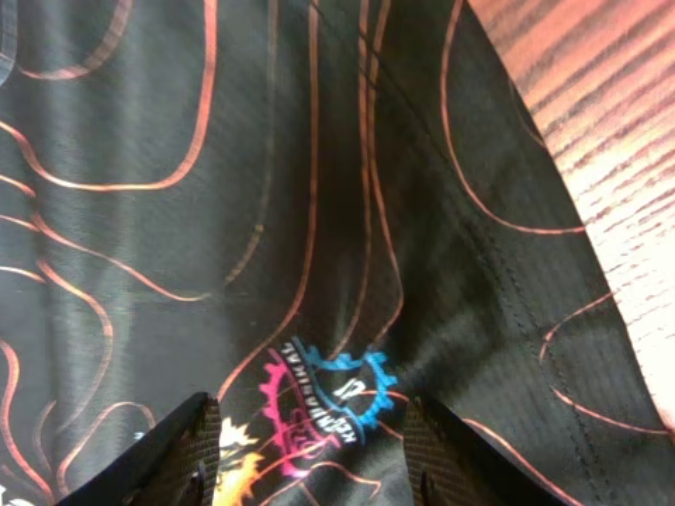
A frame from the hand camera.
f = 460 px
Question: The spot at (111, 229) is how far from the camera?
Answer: Roughly 3.9 in.

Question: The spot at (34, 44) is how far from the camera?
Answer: Roughly 3.2 in.

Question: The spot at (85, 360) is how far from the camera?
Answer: Roughly 4.7 in.

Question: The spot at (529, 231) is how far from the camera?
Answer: Roughly 3.6 in.

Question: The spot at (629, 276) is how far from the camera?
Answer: Roughly 3.7 in.

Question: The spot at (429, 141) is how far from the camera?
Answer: Roughly 3.3 in.

